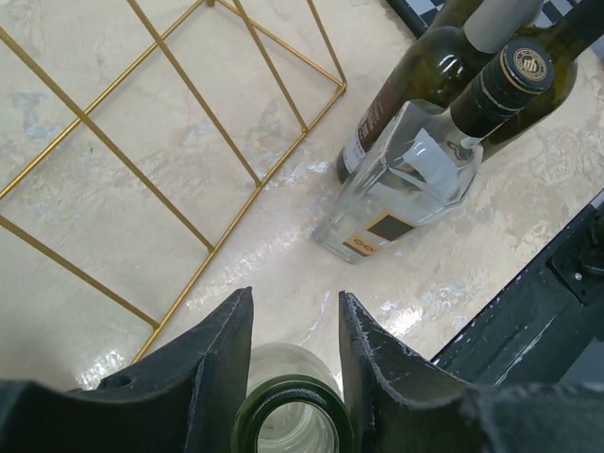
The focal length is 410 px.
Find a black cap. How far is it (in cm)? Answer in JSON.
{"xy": [518, 75], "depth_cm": 18.8}
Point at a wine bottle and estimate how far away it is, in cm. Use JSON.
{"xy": [568, 37], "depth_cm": 28.1}
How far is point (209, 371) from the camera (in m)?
0.081
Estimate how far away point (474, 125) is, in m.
0.221
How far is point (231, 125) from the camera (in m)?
0.450
